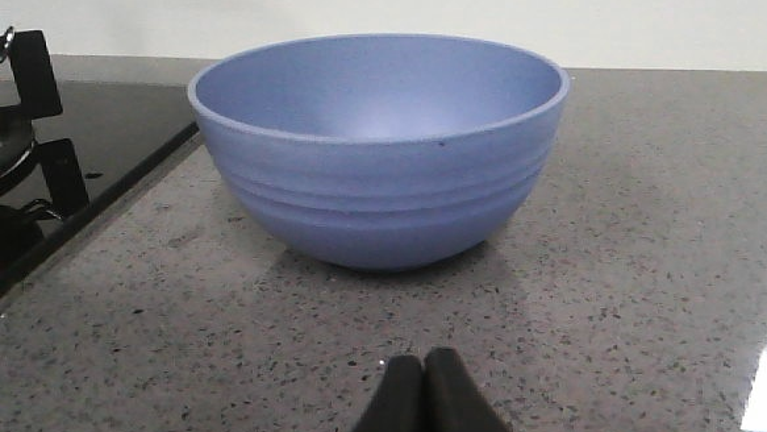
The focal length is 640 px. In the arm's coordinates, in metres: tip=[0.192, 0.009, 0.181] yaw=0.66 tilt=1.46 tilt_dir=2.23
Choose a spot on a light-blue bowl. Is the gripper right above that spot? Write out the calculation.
Light-blue bowl: at (379, 148)
Where the gripper would land: below the image
Offset right in the image ≈ -0.012 m
Offset up in the image ≈ 0.095 m
Image right, in the arm's axes = (cos(yaw), sin(yaw)) = (cos(0.66), sin(0.66)) = (0.790, 0.613)
Image up, in the arm's axes = (-sin(yaw), cos(yaw)) = (-0.613, 0.790)
Move = offset right · image right + offset up · image up = -0.012 · (0.790, 0.613) + 0.095 · (-0.613, 0.790) = (-0.068, 0.068) m
Target = tip + move = (0.192, 0.009) + (-0.068, 0.068) = (0.124, 0.077) m
Distance to move = √((-0.068)² + 0.068²) = 0.096 m
Lined up (within 0.02 m)? 0.096 ≥ 0.02, so no
